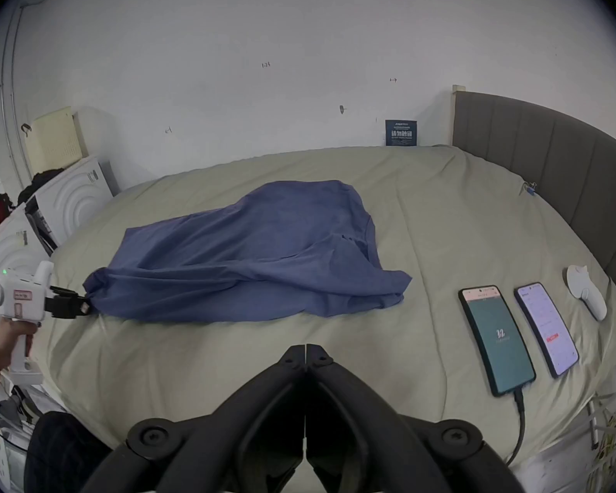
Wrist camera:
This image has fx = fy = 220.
**Measure the straight-line distance from the surface at (151, 350) to the surface at (280, 84).**
45.0 in.

**Measure the straight-line distance from the surface at (232, 147) to the surface at (176, 346).**
43.2 in.

**Measure the straight-line distance from the surface at (459, 144) to the surface at (289, 195).**
36.3 in.

**I'd like to know which is nearer the camera: the surface at (280, 185) or the surface at (232, 147).**
The surface at (280, 185).

